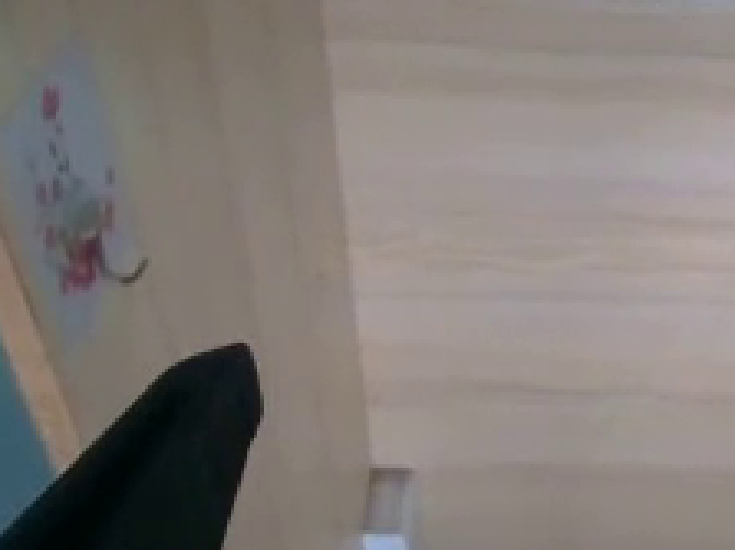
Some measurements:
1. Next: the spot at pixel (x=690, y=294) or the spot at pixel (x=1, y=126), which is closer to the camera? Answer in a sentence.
The spot at pixel (x=1, y=126) is closer.
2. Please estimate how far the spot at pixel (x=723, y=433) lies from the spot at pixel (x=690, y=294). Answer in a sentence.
They're about 0.178 m apart.
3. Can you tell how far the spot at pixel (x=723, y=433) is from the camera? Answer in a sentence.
Its depth is about 1.002 m.
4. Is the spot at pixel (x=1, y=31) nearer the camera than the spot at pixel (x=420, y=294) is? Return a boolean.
True
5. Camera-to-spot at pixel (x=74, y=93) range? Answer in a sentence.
The depth is 0.391 m.
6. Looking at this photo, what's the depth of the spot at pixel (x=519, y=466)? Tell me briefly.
1.057 m from the camera.
